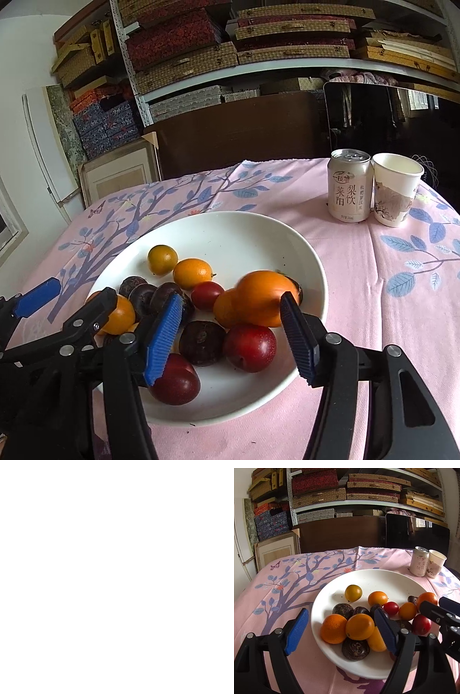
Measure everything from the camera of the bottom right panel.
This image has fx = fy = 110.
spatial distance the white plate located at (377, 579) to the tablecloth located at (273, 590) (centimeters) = 31.7
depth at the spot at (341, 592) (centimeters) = 24.9
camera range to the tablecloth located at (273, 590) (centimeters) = 28.3
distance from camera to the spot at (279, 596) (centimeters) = 26.0
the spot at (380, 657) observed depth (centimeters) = 12.7
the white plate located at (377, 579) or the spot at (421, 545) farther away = spot at (421, 545)
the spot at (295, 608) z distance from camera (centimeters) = 22.4
